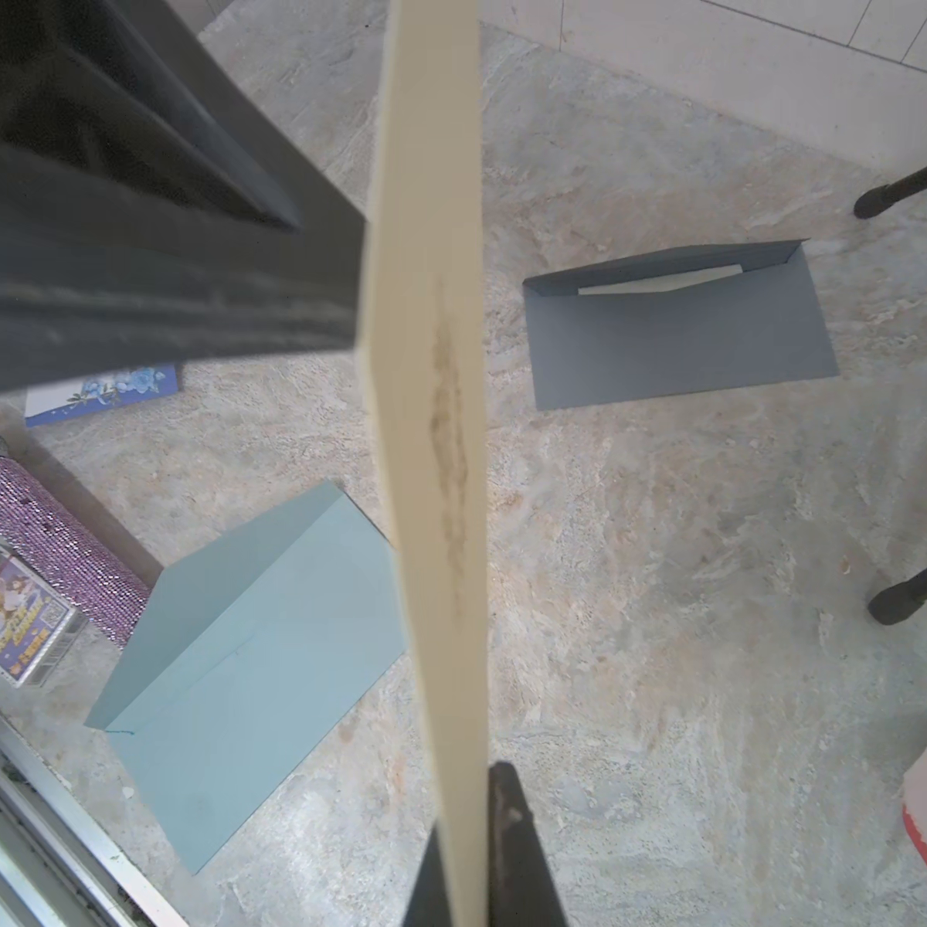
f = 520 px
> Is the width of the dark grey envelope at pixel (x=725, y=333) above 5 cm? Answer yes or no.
yes
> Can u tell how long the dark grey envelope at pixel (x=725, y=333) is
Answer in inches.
9 in
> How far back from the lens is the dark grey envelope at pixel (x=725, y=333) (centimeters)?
40 cm
